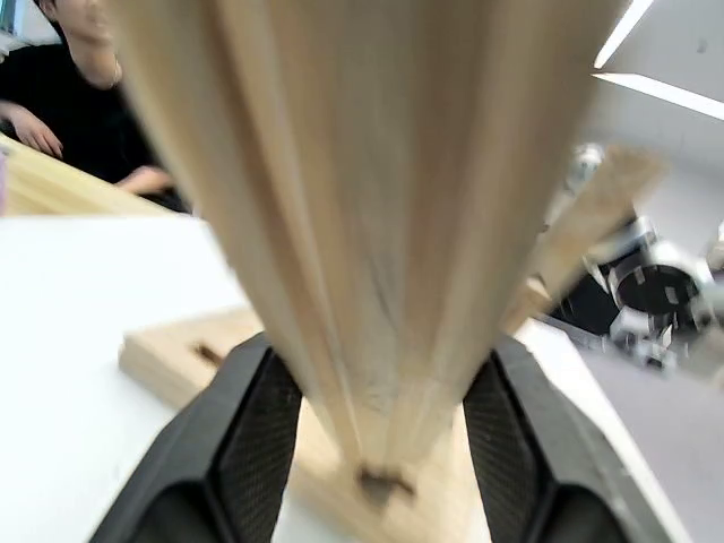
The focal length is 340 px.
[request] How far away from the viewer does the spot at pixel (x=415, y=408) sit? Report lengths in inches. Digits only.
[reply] 3.2
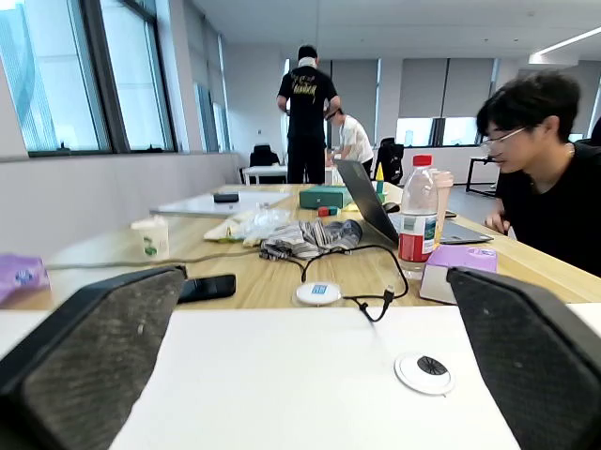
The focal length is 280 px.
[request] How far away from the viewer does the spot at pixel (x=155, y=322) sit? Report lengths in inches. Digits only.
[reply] 3.2
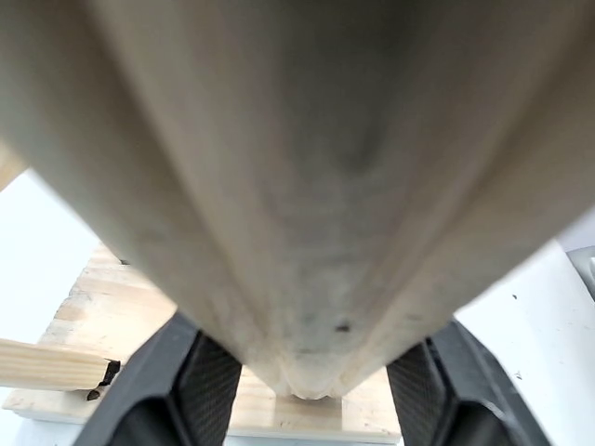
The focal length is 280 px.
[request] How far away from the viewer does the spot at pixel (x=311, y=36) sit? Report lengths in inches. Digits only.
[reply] 1.4
